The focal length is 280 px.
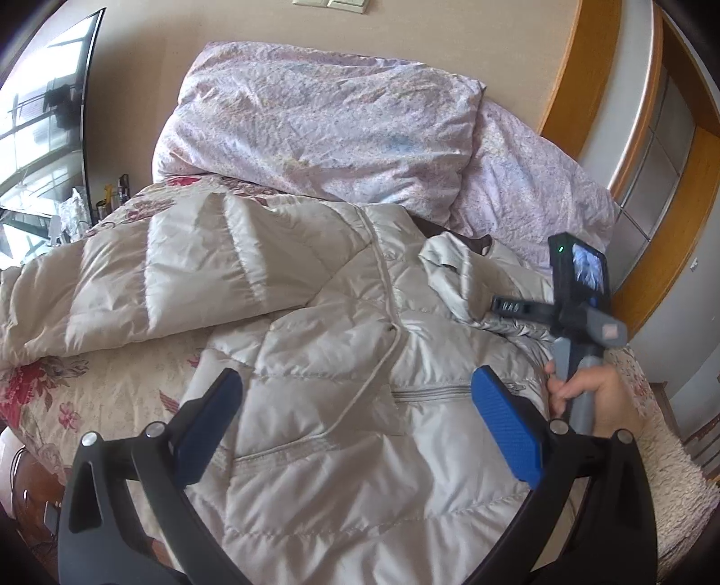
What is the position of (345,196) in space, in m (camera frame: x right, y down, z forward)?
(-0.024, -0.174, 0.473)

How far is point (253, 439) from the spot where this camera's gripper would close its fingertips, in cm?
7.9

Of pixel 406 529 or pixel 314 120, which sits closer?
pixel 406 529

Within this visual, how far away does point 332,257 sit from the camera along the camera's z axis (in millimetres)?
312

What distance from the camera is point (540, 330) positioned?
0.940 feet

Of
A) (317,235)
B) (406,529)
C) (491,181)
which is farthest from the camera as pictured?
(491,181)

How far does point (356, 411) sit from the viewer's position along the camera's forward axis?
171 millimetres

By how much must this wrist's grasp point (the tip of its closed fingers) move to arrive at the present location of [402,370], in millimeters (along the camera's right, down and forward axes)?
(34, 23, 73)

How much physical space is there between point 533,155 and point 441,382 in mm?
572

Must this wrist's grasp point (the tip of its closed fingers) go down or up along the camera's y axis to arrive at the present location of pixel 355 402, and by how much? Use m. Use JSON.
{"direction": "down", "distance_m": 0.037}

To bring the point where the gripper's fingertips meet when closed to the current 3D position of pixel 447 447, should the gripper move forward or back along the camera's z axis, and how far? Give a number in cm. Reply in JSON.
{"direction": "forward", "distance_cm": 3.2}

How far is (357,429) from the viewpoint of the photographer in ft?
0.535

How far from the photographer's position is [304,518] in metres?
0.109

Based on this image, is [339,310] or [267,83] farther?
[267,83]

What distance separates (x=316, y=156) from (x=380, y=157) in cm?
11.3

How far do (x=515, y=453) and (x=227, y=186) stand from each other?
529 mm

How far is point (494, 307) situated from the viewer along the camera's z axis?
276 mm

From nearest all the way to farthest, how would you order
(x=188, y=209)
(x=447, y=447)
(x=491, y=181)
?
(x=447, y=447), (x=188, y=209), (x=491, y=181)

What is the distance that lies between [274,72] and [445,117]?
345 mm

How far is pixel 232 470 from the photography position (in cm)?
11.9

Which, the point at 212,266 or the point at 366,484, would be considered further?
the point at 212,266

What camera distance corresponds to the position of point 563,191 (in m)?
0.478

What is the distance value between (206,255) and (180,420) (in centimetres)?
19.4

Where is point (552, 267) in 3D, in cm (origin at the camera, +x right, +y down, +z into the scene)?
(20.2, -2.8, 23.6)

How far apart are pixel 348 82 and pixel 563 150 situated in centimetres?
59.8

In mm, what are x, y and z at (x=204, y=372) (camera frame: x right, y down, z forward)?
(-104, 53, 160)

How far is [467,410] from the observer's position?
184mm
